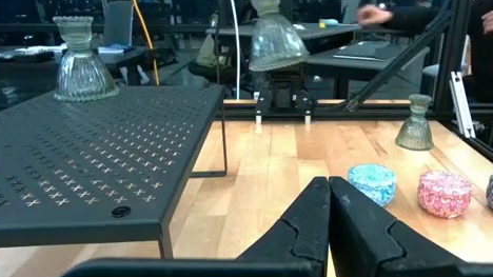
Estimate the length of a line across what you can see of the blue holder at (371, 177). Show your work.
True size ≈ 6.0 cm
Edge pixels: (356, 166), (394, 194)
Size in pixels = sqrt((394 - 356)^2 + (194 - 166)^2) = 47 px
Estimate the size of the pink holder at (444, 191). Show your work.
True size ≈ 5.9 cm
Edge pixels: (440, 217), (447, 172)
Size in pixels = sqrt((447 - 440)^2 + (217 - 172)^2) = 46 px
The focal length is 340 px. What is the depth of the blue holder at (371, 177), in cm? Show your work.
Depth = focal length * true size / size in pixels = 340 * 6.0 / 47 = 43.4 cm
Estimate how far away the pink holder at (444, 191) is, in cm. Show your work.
Depth = focal length * true size / size in pixels = 340 * 5.9 / 46 = 43.6 cm
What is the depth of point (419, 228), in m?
0.401
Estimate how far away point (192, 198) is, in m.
0.455
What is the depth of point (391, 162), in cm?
56.5
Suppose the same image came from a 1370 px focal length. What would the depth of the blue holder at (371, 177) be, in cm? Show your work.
Depth = focal length * true size / size in pixels = 1370 * 6.0 / 47 = 174.9 cm
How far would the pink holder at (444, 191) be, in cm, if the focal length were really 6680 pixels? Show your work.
Depth = focal length * true size / size in pixels = 6680 * 5.9 / 46 = 856.8 cm
